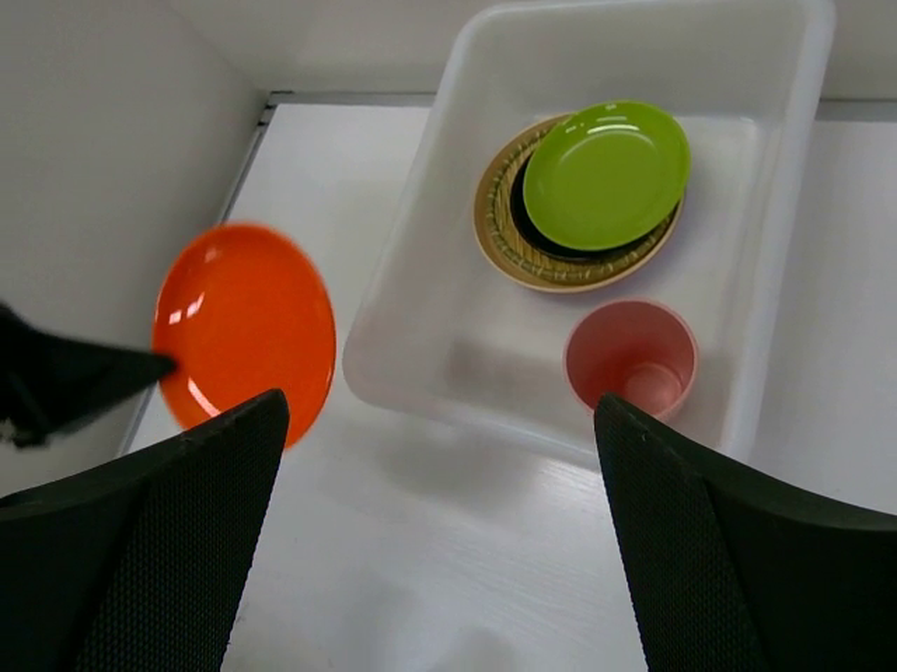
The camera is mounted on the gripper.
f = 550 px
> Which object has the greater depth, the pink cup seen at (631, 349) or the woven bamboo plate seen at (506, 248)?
the woven bamboo plate
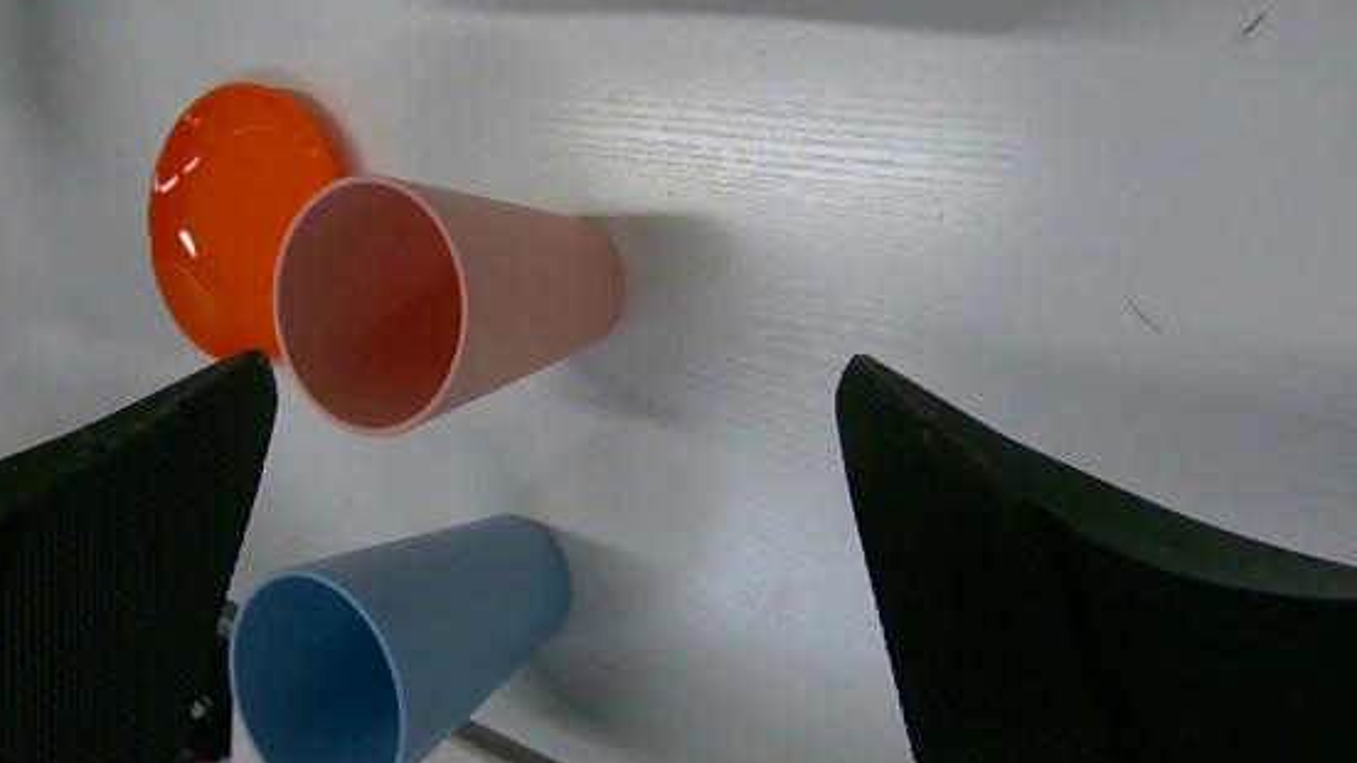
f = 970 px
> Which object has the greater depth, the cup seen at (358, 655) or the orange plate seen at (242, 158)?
the orange plate
